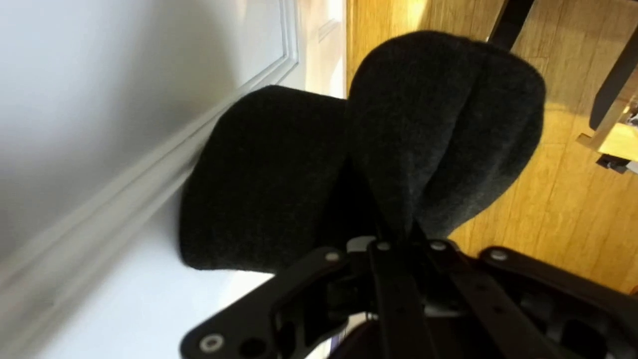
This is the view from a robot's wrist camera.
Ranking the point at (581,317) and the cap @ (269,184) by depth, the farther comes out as the cap @ (269,184).
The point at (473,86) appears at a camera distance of 14 cm.
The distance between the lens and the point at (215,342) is 8 cm.
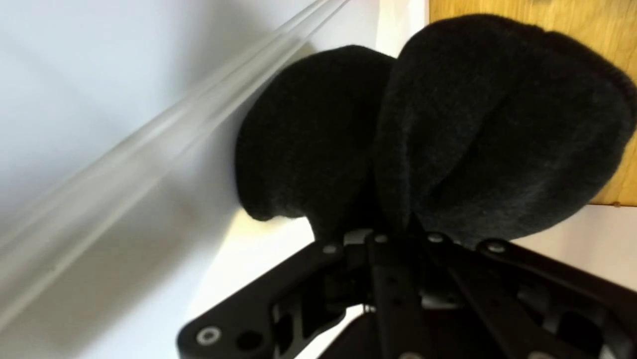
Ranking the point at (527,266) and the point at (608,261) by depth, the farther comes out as the point at (608,261).
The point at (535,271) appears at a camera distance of 11 cm.
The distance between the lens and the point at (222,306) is 9 cm.
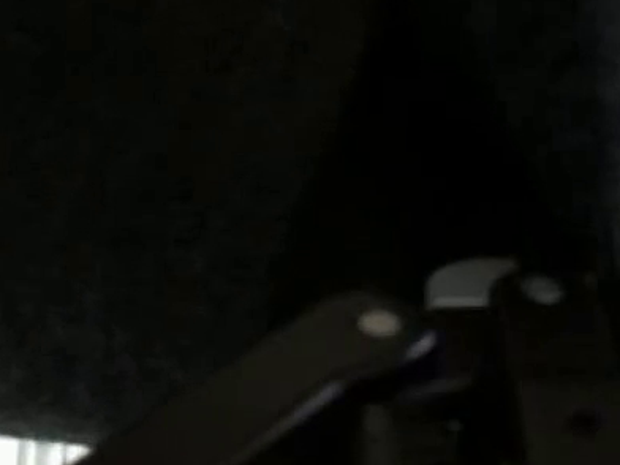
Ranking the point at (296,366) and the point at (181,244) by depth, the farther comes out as the point at (181,244).
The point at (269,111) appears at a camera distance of 15 cm.
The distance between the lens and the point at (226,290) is 15 cm.
